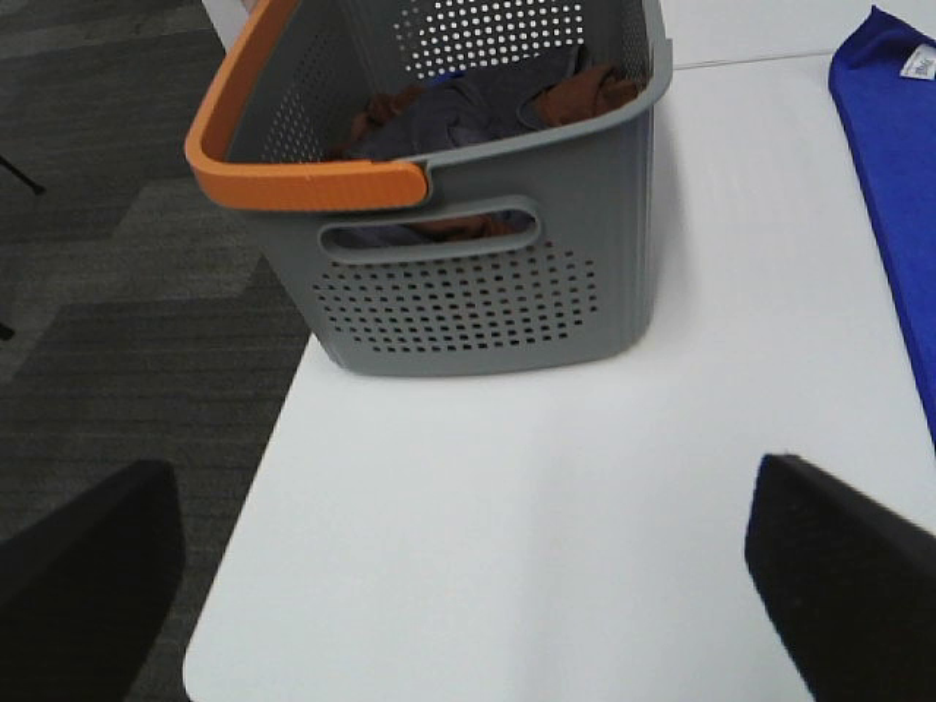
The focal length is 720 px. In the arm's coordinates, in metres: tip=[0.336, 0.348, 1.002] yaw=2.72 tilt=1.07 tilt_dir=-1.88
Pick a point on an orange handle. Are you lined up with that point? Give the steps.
Orange handle: pixel (293, 176)
Going straight down, the gripper lands: below the image
Error right in the image ~ -0.101 m
Error up in the image ~ 0.224 m
Image right, in the arm's axes = (cos(yaw), sin(yaw)) = (cos(2.72), sin(2.72)) = (-0.912, 0.409)
Image up, in the arm's axes = (-sin(yaw), cos(yaw)) = (-0.409, -0.912)
Move = error right * image right + error up * image up = -0.101 * (-0.912, 0.409) + 0.224 * (-0.409, -0.912) = (0.000, -0.246) m
New position = tip + move = (0.336, 0.348) + (0.000, -0.246) = (0.336, 0.102) m
Length of the move = sqrt(0.000**2 + (-0.246)**2) = 0.246 m
Lined up (within 0.02 m)? 0.246 >= 0.02, so no
